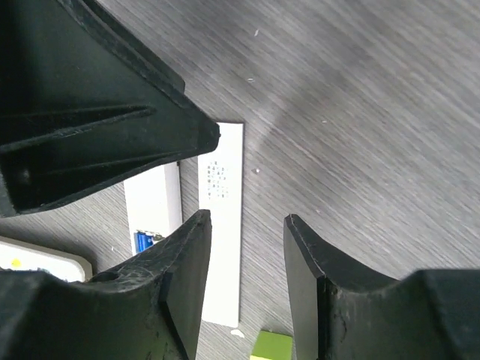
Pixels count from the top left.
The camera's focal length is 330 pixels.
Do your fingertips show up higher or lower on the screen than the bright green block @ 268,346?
higher
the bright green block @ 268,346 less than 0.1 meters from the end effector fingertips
no
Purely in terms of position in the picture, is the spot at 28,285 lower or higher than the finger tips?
lower
